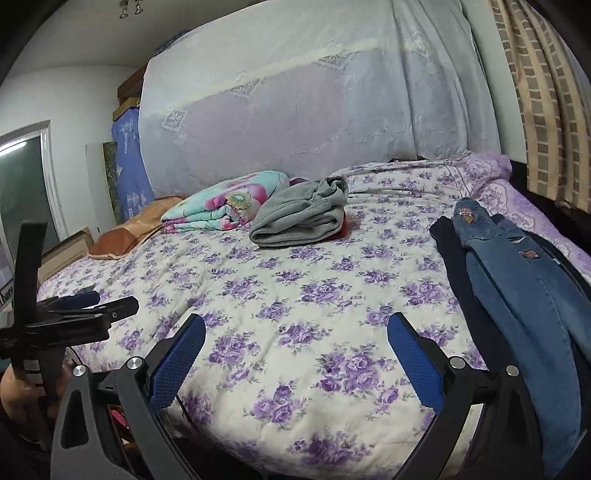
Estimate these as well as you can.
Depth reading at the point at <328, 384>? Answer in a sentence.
The image puts the point at <328, 384> at a depth of 19.6 cm.
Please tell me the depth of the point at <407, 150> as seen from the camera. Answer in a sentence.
The point at <407, 150> sits 76.6 cm from the camera.
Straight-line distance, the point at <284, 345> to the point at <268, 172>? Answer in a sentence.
distance from the point at <284, 345> to the point at <268, 172> is roughly 87.0 cm
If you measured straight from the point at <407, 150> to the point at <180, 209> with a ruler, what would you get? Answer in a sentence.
The point at <180, 209> lies at a distance from the point at <407, 150> of about 93.9 cm.
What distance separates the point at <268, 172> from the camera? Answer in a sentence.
Looking through the camera, the point at <268, 172> is about 98.2 cm away.
